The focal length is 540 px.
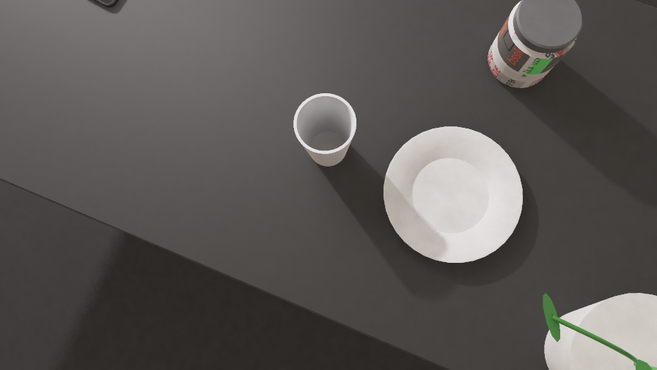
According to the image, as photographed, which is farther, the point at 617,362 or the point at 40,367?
the point at 40,367

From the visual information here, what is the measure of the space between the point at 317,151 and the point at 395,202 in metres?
0.129

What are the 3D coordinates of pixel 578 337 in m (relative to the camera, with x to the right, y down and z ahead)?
(0.229, 0.139, 0.494)

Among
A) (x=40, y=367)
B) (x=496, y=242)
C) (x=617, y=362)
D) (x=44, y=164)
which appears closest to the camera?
(x=617, y=362)

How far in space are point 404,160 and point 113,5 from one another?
1.396 feet

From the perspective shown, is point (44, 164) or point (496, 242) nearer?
point (496, 242)

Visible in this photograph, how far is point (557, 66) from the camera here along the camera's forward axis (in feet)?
2.198

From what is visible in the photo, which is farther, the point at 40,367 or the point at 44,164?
the point at 40,367

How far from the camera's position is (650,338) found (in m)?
0.492

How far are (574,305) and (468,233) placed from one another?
14.2 centimetres

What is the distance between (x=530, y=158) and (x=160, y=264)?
3.027 feet

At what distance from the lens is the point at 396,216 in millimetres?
625

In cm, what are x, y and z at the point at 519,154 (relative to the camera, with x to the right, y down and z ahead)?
(23.0, -3.7, 65.0)

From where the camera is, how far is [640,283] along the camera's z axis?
61.7 cm

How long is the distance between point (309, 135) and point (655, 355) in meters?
0.408

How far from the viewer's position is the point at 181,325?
124.8 cm

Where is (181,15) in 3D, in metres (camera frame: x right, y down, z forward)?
(-0.190, -0.219, 0.699)

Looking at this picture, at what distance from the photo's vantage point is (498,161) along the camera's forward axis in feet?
2.084

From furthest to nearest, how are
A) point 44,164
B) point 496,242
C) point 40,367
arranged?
point 40,367 > point 44,164 > point 496,242

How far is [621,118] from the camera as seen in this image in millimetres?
655

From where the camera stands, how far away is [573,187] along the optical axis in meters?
0.641

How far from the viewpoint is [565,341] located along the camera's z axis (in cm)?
51.8

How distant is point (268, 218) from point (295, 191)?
46 millimetres
